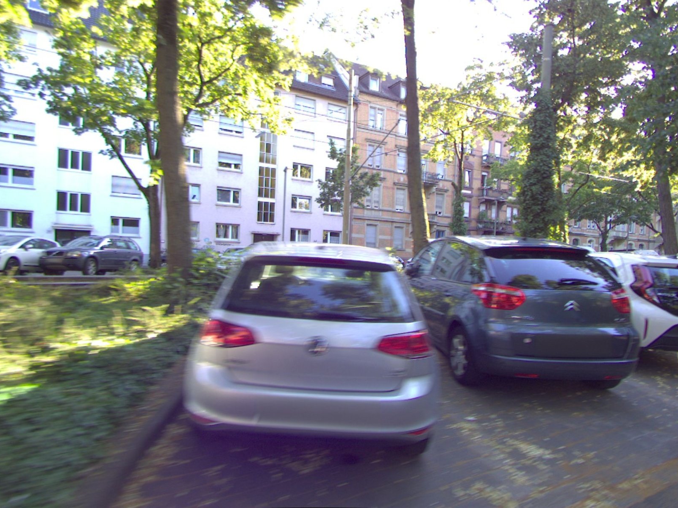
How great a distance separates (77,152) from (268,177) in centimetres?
1393

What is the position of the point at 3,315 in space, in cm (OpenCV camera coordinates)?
(-330, 58, 395)

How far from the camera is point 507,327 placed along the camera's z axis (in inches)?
166

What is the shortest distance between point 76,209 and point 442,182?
33948 millimetres

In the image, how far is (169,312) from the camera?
5.29 meters

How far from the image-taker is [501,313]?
14.0 feet

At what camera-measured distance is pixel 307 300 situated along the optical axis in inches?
103

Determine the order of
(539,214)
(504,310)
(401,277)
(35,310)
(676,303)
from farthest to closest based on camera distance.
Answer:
(539,214)
(676,303)
(35,310)
(504,310)
(401,277)

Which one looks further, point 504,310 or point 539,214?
point 539,214

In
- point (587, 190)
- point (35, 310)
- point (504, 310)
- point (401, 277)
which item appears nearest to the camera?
point (401, 277)

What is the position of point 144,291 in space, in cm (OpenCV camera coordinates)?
(-368, 69, 774)

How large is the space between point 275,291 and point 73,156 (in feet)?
102

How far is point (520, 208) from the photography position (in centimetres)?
1264

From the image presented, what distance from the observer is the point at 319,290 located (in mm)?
2773

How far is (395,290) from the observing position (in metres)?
2.80

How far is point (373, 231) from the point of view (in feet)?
133

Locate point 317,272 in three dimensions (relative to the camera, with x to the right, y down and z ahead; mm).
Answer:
(-152, 122, 2846)

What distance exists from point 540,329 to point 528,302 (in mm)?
272

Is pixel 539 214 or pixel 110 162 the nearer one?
pixel 539 214

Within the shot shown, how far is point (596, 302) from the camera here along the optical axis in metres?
4.27

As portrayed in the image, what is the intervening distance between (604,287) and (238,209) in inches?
1235

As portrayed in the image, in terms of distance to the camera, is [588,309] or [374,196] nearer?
[588,309]

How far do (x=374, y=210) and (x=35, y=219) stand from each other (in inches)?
1070
